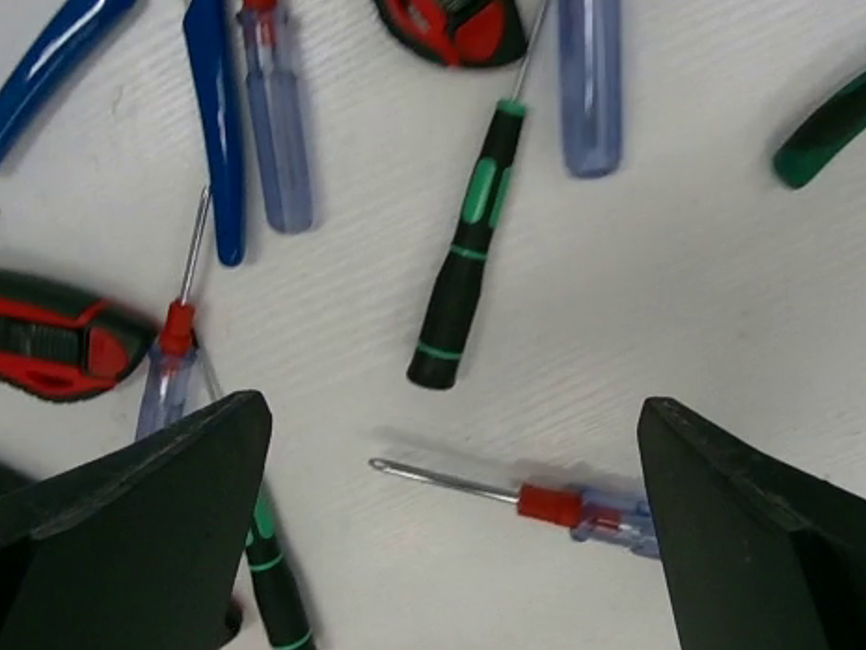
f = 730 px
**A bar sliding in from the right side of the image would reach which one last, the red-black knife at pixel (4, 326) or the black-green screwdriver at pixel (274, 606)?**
the red-black knife

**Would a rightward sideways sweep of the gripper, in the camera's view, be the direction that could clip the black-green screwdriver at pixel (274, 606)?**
no

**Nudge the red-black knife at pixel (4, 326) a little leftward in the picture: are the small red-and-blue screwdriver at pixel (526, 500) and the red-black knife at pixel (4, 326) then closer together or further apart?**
further apart

